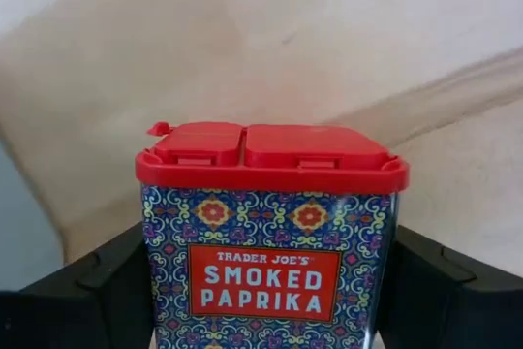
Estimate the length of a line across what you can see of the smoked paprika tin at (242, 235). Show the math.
Real span ≈ 5.8 cm
Edges: (143, 235), (393, 235)
Apparent span = 393 − 143 = 250 px
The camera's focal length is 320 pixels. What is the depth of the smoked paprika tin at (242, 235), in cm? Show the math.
Depth = focal length × real span / apparent span = 320 × 5.8 / 250 = 7.4 cm
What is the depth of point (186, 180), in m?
0.068
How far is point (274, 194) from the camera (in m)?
0.069
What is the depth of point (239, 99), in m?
0.117
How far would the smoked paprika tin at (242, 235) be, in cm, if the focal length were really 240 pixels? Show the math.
Depth = focal length × real span / apparent span = 240 × 5.8 / 250 = 5.6 cm
